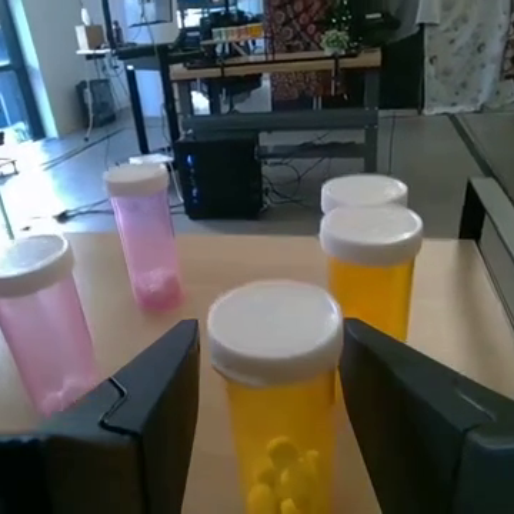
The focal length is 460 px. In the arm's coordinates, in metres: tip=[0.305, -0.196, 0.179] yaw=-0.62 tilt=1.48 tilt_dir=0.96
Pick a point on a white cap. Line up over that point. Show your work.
White cap: at (220, 359)
Where the gripper would land: (291, 473)
Error right in the image ≈ -0.011 m
Error up in the image ≈ -0.021 m (measured parallel to the ground, though from here the point appears above the landing spot)
Image right, in the arm's axes = (cos(yaw), sin(yaw)) = (cos(-0.62), sin(-0.62)) = (0.814, -0.581)
Image up, in the arm's axes = (-sin(yaw), cos(yaw)) = (0.581, 0.814)
Move = error right * image right + error up * image up = -0.011 * (0.814, -0.581) + (-0.021) * (0.581, 0.814) = (-0.021, -0.011) m
Target = tip + move = (0.305, -0.196) + (-0.021, -0.011) = (0.284, -0.207) m
Distance to move = sqrt((-0.021)^2 + (-0.011)^2) = 0.024 m
Lined up before moving (within 0.02 m)? 0.024 >= 0.02, so no
